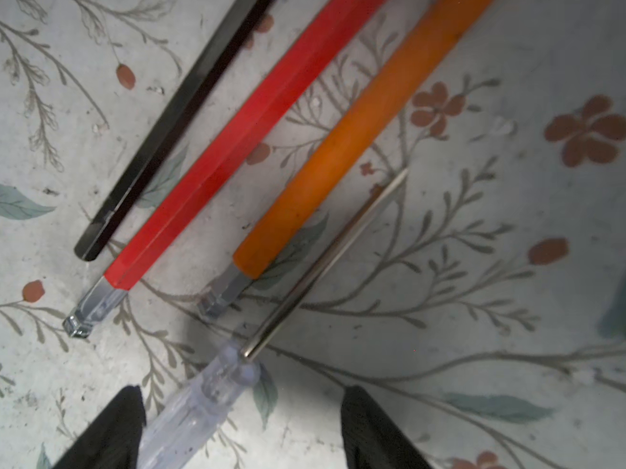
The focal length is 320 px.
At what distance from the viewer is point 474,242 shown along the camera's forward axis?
10.2cm

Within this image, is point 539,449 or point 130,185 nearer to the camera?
point 130,185

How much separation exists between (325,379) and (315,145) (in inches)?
2.78

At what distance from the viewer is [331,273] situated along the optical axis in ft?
0.34

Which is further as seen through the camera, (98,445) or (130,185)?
(130,185)

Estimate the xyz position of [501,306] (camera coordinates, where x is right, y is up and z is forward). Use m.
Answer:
(0.051, -0.019, 0.105)

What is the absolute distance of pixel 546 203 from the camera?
0.329ft

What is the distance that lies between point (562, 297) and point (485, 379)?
0.03m

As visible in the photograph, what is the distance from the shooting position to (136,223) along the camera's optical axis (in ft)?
0.33

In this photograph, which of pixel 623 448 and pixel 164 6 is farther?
pixel 623 448

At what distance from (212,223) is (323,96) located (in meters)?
0.05

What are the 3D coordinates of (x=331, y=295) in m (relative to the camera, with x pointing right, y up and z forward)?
(0.005, -0.018, 0.105)

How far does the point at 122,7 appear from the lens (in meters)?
0.09

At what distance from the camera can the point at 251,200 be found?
10.0 centimetres

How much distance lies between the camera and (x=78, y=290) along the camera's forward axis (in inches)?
4.13

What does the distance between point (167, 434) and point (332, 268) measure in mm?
77

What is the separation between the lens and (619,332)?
10.6 cm

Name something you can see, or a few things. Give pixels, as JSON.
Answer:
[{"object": "clear-handled screwdriver", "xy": [191, 419]}]
